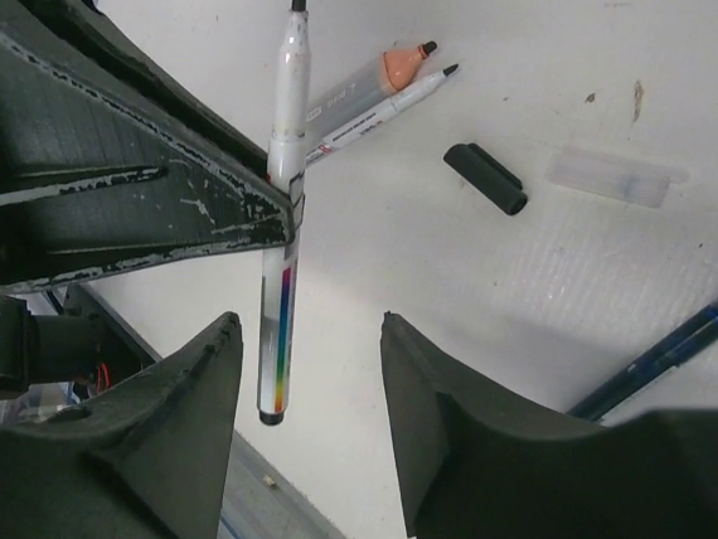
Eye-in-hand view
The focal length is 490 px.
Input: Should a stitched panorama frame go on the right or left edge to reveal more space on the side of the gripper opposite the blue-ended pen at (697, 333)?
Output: Left
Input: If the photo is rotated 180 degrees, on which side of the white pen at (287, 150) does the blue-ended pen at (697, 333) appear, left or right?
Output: Left
